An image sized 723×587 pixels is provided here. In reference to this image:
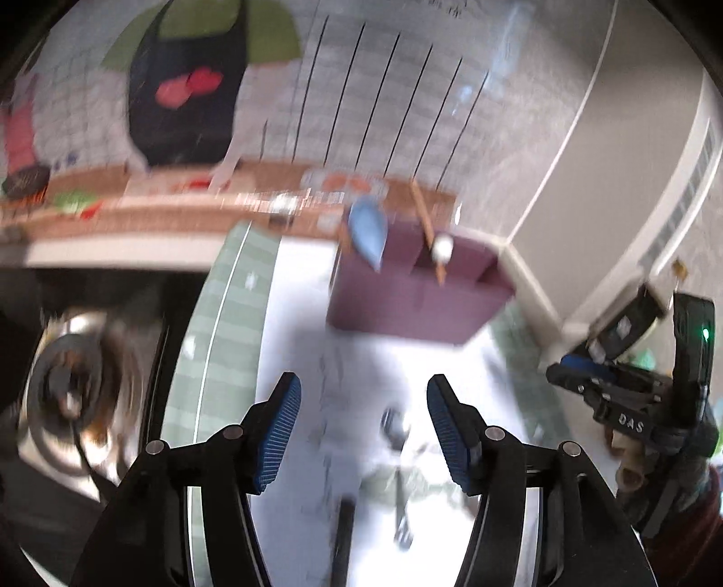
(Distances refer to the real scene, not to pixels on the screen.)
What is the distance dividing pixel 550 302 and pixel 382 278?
1.007 feet

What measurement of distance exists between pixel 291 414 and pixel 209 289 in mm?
228

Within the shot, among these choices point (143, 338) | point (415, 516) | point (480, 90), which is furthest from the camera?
point (480, 90)

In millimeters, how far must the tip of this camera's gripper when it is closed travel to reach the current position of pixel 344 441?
127

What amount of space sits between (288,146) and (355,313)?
0.219 metres

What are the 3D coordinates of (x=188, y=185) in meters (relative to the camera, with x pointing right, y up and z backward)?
(-0.234, 0.161, -0.296)

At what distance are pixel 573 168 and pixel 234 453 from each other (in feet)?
1.649

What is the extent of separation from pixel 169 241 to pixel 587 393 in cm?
50.6

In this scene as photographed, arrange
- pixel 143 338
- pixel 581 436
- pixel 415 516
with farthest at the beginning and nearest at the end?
pixel 581 436, pixel 143 338, pixel 415 516

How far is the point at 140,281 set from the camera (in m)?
0.260

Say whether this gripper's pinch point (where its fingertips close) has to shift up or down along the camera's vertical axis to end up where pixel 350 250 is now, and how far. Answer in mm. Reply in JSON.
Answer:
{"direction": "up", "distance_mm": 80}

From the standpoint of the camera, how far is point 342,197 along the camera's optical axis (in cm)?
35.8

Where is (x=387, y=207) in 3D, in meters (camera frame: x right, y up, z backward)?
(0.035, 0.139, -0.381)

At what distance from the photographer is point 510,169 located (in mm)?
346

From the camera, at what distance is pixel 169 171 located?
0.890 ft

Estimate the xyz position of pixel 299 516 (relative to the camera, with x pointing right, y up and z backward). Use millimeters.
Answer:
(-50, -167, -168)

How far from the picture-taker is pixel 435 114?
0.279m

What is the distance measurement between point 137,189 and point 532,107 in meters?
0.574

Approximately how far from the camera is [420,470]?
219 millimetres

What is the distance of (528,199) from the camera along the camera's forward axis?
15.44 inches

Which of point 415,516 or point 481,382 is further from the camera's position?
point 481,382

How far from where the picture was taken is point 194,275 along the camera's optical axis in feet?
0.955

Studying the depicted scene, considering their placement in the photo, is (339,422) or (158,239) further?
(158,239)

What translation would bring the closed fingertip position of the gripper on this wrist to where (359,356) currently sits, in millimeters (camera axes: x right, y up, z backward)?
(-4, -18, -156)

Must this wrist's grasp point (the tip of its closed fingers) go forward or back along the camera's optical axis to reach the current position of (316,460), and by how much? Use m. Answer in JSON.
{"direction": "forward", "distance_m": 0.075}

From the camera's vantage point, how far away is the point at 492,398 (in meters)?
0.292
